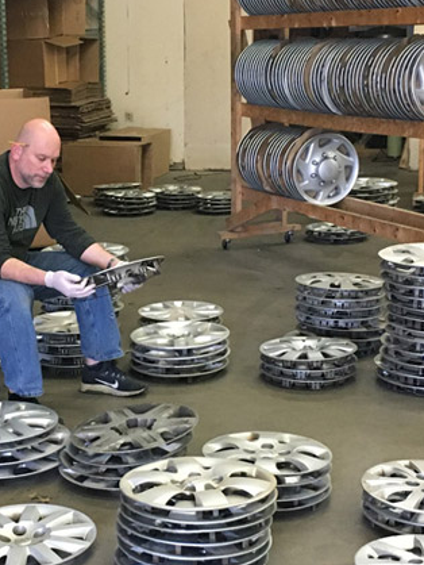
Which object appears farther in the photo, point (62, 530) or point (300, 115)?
point (300, 115)

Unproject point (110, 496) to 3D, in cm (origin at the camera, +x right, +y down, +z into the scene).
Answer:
(-40, 85, 403)

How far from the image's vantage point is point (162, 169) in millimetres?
12715

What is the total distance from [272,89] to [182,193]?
9.14ft

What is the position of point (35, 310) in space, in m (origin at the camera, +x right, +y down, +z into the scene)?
(-1.16, 0.18, 6.73)

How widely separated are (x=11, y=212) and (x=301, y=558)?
2301mm

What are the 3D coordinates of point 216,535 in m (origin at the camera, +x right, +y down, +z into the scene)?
(0.02, 0.84, 3.38)

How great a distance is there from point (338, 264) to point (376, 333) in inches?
81.4

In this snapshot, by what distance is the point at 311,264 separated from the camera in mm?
8007

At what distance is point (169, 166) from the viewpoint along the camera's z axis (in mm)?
13249

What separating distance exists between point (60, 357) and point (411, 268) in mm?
1930

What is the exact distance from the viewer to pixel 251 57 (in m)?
8.25

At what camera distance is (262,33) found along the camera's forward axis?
8.62 metres

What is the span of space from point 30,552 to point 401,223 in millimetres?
4063

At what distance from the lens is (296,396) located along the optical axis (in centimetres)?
515

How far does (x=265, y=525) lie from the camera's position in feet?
11.2

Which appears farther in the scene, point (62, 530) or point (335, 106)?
point (335, 106)

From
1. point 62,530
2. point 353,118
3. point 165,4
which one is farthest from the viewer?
point 165,4

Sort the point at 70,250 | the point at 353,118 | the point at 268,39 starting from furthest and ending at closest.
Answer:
the point at 268,39 → the point at 353,118 → the point at 70,250

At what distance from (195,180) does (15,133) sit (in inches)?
170

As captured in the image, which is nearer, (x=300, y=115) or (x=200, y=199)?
(x=300, y=115)

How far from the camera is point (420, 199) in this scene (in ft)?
31.7

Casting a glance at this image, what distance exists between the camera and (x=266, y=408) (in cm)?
496
